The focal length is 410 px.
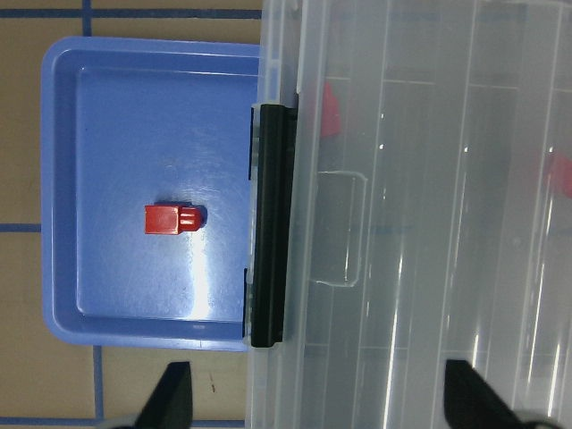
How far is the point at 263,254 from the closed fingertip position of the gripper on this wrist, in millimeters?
145

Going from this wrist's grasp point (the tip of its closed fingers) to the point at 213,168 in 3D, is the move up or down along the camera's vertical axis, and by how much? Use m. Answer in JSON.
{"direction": "up", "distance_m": 0.110}

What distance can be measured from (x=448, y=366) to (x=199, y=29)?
1.423 feet

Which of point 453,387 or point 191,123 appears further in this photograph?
point 191,123

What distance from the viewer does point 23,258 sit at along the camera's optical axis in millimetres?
478

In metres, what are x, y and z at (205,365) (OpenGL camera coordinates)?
(-0.100, -0.178, -0.488)

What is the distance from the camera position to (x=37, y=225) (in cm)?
47.5

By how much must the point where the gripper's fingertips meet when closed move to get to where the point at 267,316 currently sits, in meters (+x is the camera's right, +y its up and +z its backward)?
(-0.028, -0.017, -0.142)

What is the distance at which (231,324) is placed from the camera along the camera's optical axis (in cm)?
48.5

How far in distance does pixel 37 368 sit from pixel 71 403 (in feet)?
0.191

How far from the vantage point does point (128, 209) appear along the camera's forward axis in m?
0.472

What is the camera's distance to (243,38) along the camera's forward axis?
45.7cm

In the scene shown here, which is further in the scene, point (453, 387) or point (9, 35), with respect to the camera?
point (9, 35)

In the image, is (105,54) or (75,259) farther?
(75,259)

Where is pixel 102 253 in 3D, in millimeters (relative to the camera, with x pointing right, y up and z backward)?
(-216, -45, -477)

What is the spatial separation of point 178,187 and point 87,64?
16.5 centimetres

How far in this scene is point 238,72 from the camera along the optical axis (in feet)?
1.489

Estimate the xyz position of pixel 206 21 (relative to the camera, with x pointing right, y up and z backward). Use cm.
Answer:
(-9.2, 21.3, -45.6)

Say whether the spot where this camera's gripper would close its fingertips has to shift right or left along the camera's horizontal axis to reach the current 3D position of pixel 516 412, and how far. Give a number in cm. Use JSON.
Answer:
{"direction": "right", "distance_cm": 17.5}

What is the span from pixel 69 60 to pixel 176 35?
117mm

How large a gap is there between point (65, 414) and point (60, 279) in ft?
0.568

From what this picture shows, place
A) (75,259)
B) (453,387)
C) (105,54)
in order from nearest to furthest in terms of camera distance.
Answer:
1. (453,387)
2. (105,54)
3. (75,259)

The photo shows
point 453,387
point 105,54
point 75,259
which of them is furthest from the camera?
point 75,259

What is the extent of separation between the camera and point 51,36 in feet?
1.501

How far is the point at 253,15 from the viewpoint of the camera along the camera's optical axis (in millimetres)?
455

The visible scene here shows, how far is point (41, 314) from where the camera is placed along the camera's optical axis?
484 millimetres
